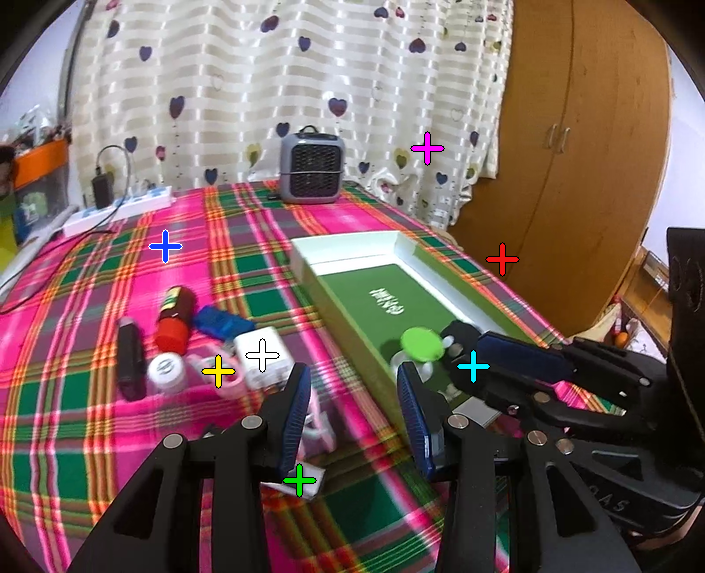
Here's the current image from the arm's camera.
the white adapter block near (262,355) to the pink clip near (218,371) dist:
3.4 centimetres.
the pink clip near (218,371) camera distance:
16.4 centimetres.
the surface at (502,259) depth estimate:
94.5 centimetres.
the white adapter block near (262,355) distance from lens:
17.7 centimetres.
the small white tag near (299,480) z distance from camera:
12.3 centimetres.
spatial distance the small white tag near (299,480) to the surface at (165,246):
33.2 centimetres.
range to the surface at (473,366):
11.7 centimetres.
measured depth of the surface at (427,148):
79.1 centimetres.
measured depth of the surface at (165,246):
30.0 centimetres.
